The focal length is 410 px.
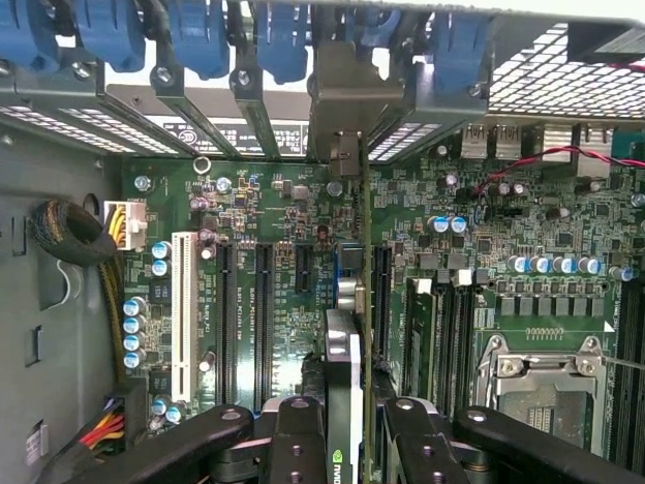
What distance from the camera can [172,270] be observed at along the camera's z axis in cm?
20.3

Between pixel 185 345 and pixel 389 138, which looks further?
pixel 185 345

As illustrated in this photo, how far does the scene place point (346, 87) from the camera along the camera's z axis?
0.106 m

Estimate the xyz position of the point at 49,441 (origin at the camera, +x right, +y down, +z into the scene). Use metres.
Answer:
(-0.112, 0.082, 0.164)

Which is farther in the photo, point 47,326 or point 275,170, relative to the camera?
point 275,170

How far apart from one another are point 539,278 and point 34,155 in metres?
0.246

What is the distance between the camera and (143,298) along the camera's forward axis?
0.213m

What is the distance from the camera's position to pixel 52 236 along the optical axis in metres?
0.148

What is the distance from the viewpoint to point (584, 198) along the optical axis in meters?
0.225

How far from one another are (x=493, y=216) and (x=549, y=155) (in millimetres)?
42

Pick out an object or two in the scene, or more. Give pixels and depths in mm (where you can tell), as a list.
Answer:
- green board (263, 200): 215 mm
- gpu (346, 350)
- blue clips (202, 35): 91 mm

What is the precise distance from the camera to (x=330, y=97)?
10.7 cm

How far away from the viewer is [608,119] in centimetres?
18.5

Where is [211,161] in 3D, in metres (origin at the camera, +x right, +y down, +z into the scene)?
(-0.058, -0.042, 0.213)

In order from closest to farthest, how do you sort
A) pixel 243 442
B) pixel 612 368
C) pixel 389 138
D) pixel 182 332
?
1. pixel 243 442
2. pixel 389 138
3. pixel 182 332
4. pixel 612 368

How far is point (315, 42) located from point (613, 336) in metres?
0.234

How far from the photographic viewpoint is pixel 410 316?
21.7 centimetres
